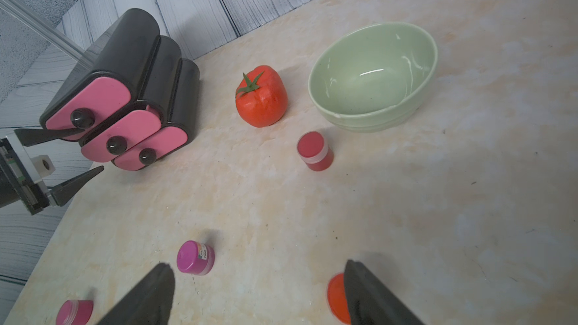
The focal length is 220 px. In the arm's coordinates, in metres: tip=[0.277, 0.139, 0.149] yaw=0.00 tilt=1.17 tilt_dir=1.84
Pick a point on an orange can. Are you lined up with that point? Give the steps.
Orange can: pixel (336, 299)
Where the gripper would land if lowered vertically: (334, 287)
Error right in the image ~ 0.000 m
Error up in the image ~ -0.007 m
Image right, in the arm's axes = (cos(yaw), sin(yaw)) = (cos(0.00), sin(0.00)) = (1.000, 0.000)
Image up, in the arm's axes = (-sin(yaw), cos(yaw)) = (0.000, 1.000)
Move = error right * image right + error up * image up = 0.000 * (1.000, 0.000) + (-0.007) * (0.000, 1.000) = (0.000, -0.007) m
Target = tip + move = (0.277, 0.139) + (0.000, -0.007) = (0.277, 0.132) m
Length of the move = sqrt(0.000**2 + (-0.007)**2) = 0.007 m
Lined up (within 0.02 m)? 0.007 < 0.02, so yes
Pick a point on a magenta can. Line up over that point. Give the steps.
Magenta can: pixel (195, 259)
Where the gripper would land if lowered vertically: (334, 287)
Error right in the image ~ -0.151 m
Error up in the image ~ 0.030 m
Image right, in the arm's axes = (cos(yaw), sin(yaw)) = (cos(0.00), sin(0.00)) = (1.000, 0.000)
Image up, in the arm's axes = (-sin(yaw), cos(yaw)) = (0.000, 1.000)
Move = error right * image right + error up * image up = -0.151 * (1.000, 0.000) + 0.030 * (0.000, 1.000) = (-0.151, 0.030) m
Target = tip + move = (0.277, 0.139) + (-0.151, 0.030) = (0.126, 0.169) m
Length of the move = sqrt((-0.151)**2 + 0.030**2) = 0.154 m
Lined up already (within 0.02 m)? 0.154 >= 0.02, so no
